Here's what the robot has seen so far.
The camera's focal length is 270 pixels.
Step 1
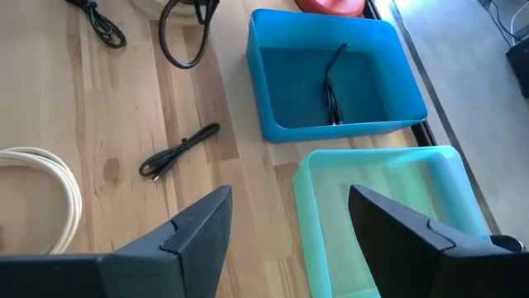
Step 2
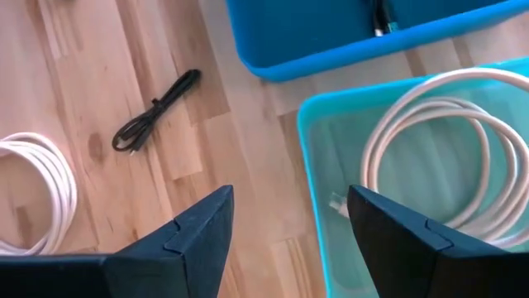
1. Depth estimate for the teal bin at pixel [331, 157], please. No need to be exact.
0.26 m
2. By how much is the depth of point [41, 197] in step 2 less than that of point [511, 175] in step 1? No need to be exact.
1.50 m
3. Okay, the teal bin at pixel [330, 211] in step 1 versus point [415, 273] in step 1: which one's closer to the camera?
Point [415, 273] in step 1
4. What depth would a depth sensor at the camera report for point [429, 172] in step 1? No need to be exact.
0.44 m
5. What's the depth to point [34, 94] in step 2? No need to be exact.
0.30 m
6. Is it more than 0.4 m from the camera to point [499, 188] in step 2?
No
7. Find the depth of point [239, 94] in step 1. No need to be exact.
0.40 m
